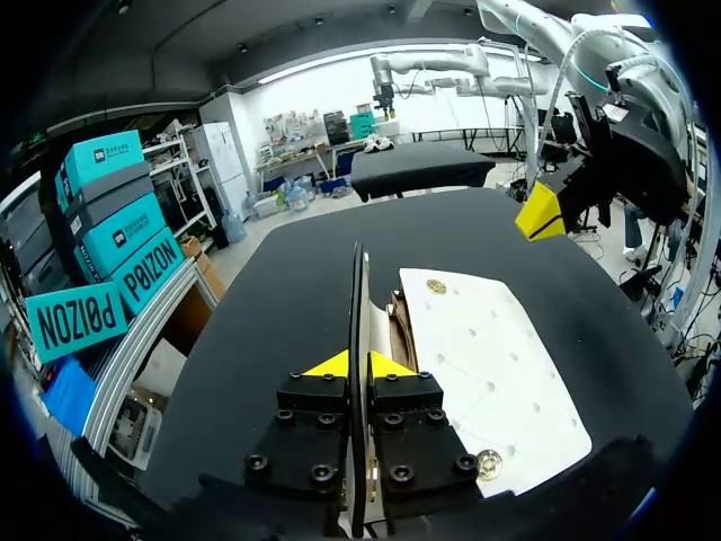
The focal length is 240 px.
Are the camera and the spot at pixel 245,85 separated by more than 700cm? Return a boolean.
false
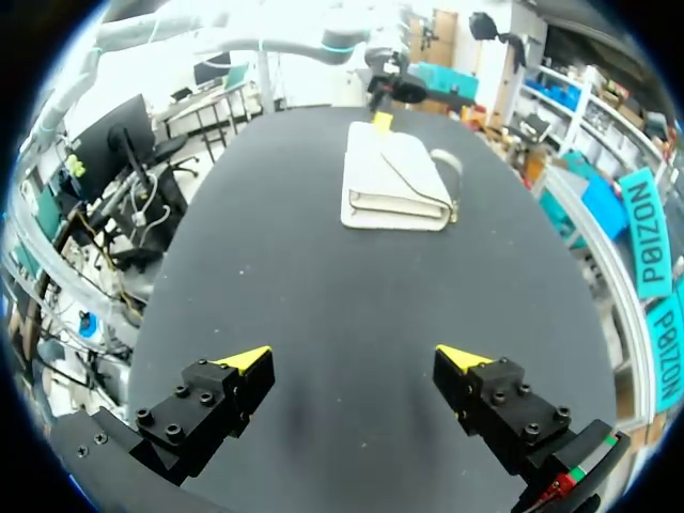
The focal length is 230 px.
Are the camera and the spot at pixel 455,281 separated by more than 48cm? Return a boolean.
false
